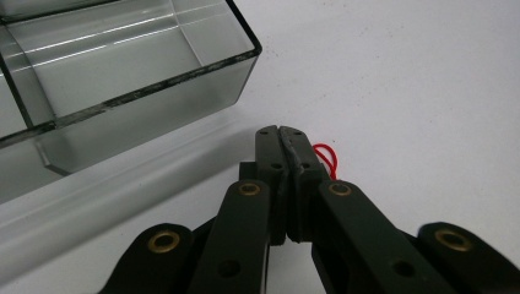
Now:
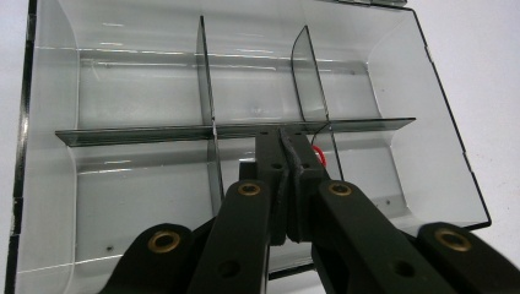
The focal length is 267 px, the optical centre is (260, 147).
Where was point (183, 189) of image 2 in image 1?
out of view
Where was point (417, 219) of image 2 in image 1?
[235, 106]
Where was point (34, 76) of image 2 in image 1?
out of view
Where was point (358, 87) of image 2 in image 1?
out of view
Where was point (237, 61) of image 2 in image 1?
out of view
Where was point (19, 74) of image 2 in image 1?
out of view
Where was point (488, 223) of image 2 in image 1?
[253, 52]
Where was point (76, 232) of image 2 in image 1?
out of view
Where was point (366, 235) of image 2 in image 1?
on the gripper
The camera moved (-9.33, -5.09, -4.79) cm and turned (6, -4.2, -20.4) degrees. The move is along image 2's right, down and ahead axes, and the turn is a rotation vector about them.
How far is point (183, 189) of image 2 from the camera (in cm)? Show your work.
Match in image 1: out of view, so can't triangulate
Depth ≈ 12.8 cm
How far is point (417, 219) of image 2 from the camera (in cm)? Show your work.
Match in image 1: (235, 106)
Lens distortion: small
Corrected for the turn = (235, 106) rotated by (-6, 4.2, 20.4) degrees = (265, 131)
Disparity in x = 265 - 417 = -152 px
Pixels from centre = 265 - 260 = 5 px
Depth = (focal length * move right - pixels from centre * move ahead) / disparity = (267 * (-9.33) - 5 * (-4.79)) / (-152) = (-2491.11 - (-23.95)) / (-152) = -2467.16 / (-152) = 16.2 cm
